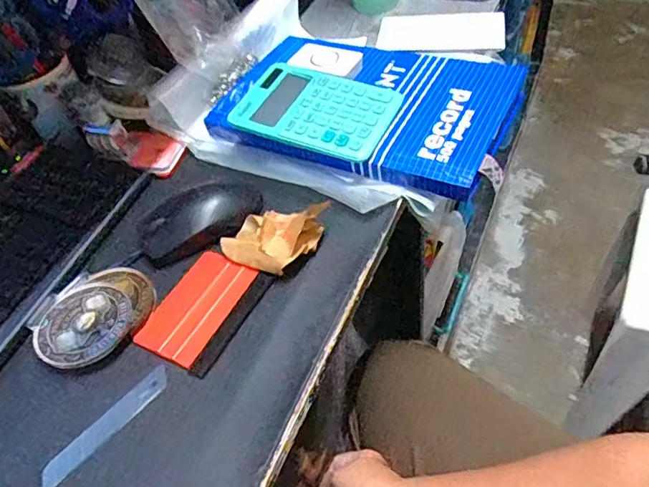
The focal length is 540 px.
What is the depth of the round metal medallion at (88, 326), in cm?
42.4
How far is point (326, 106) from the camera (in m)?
0.52
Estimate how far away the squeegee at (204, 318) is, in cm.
42.6
